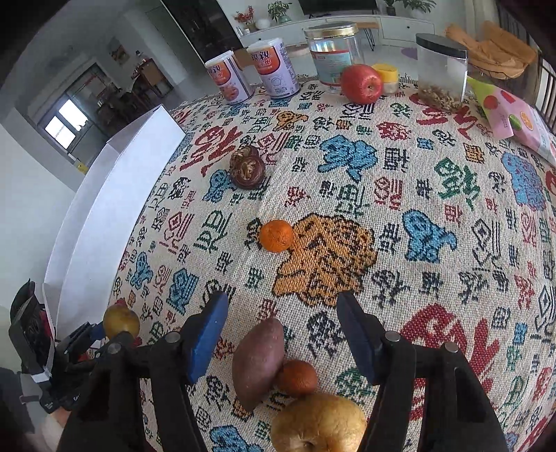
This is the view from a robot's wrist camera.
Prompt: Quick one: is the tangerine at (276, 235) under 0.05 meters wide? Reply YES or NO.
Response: YES

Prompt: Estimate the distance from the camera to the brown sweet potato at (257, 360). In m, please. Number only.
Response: 0.14

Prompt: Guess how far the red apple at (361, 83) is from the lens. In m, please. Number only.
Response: 0.22

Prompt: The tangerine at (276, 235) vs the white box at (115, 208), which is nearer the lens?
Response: tangerine

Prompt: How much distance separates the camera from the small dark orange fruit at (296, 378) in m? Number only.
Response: 0.13

